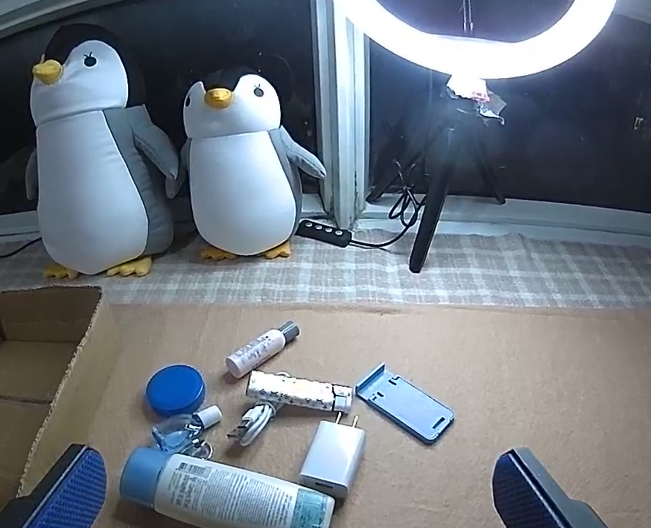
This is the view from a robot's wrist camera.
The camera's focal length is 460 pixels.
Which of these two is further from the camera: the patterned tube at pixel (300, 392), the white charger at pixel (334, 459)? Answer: patterned tube
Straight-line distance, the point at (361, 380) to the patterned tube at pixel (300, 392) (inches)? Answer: 2.1
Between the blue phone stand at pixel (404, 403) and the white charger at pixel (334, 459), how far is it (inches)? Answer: 3.3
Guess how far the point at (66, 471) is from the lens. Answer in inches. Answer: 3.3
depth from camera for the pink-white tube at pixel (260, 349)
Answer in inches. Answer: 15.0
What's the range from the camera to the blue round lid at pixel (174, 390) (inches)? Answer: 13.8
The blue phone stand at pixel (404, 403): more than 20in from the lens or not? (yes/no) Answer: no
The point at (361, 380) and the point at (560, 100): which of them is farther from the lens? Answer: point at (560, 100)
